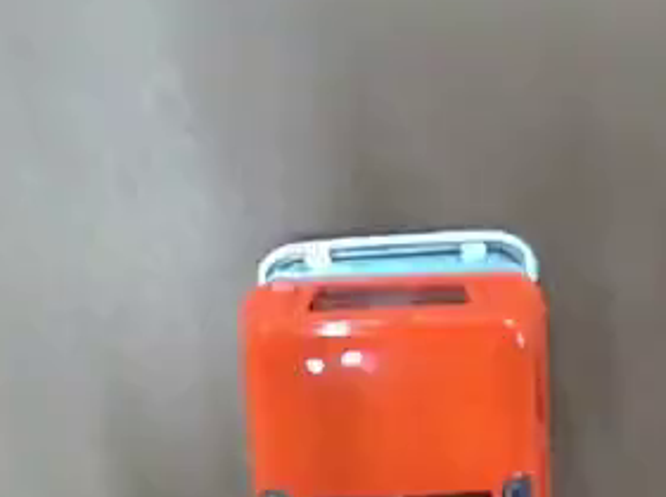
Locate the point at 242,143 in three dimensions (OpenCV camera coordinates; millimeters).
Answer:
(-16, -19, 175)

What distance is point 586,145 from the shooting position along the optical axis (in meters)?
0.169

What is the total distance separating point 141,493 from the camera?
182 mm

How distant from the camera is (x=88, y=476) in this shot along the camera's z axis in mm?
183

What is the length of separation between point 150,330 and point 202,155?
0.113 feet

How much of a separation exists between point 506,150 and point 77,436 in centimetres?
9.8

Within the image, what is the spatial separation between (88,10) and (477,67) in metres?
0.070

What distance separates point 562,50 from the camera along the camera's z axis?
168 mm

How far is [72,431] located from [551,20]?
119 millimetres

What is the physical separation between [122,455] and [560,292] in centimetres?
9.0

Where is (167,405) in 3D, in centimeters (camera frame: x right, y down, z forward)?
(-3.1, 3.0, 18.0)

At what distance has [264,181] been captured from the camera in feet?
0.574

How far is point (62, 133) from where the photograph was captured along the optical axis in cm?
17.7

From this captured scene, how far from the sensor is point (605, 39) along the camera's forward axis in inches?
6.56

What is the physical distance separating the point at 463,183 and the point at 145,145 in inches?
2.31

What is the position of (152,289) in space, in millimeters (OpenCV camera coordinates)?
(-33, 8, 178)

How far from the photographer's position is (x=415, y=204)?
172 millimetres

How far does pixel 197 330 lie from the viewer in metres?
0.178
